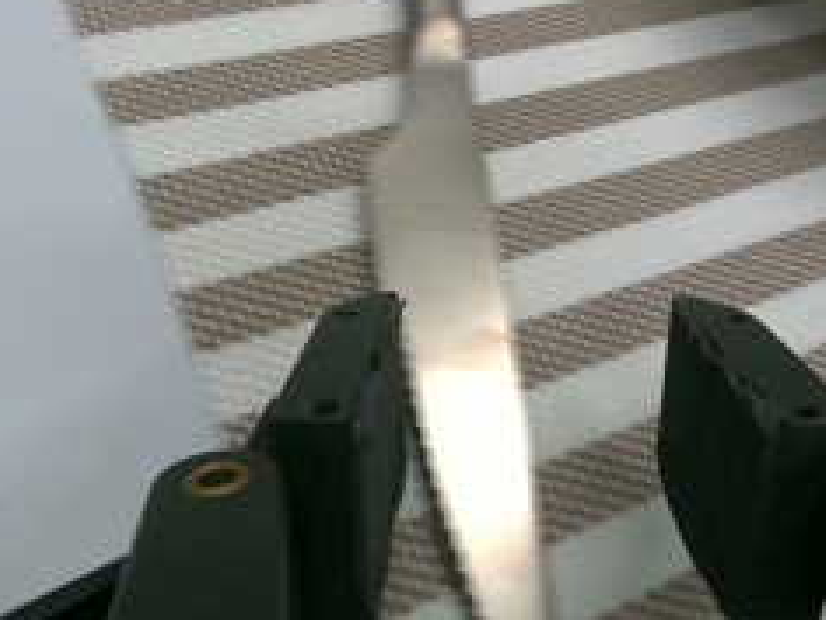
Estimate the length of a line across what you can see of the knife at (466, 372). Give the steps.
Real size ≈ 1.6 cm
Opposite edges: (414, 381), (514, 365)
Apparent size = √((514 - 414)² + (381 - 365)²) = 101 px
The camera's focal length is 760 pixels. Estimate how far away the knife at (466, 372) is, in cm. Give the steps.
Depth = focal length · real size / apparent size = 760 · 1.6 / 101 = 12.0 cm
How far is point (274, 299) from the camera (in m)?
0.118
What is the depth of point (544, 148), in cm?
14.2
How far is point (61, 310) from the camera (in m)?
0.111
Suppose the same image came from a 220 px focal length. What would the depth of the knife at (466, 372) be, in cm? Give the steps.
Depth = focal length · real size / apparent size = 220 · 1.6 / 101 = 3.5 cm
